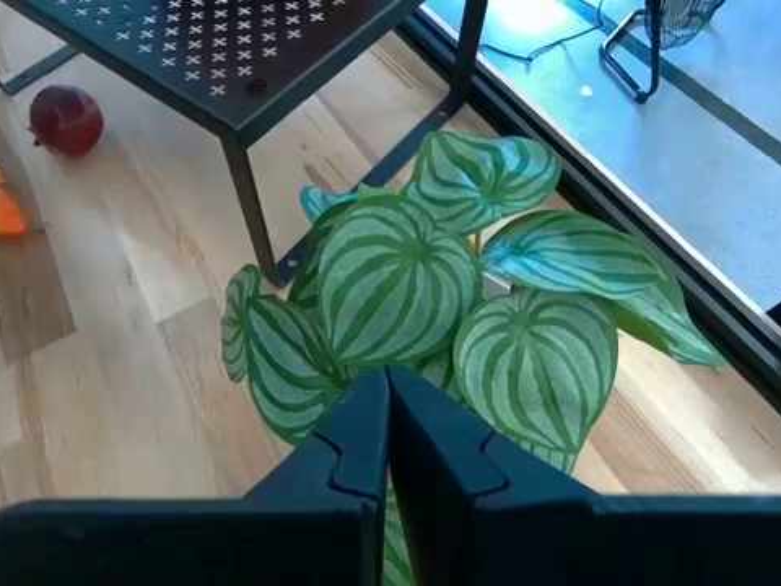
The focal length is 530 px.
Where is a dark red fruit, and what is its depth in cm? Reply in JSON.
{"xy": [65, 119], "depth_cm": 37.2}
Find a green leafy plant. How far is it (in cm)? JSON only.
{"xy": [388, 306], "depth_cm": 18.1}
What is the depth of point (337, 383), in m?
0.210
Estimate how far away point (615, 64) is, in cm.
168.2
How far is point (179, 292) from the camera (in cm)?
33.5
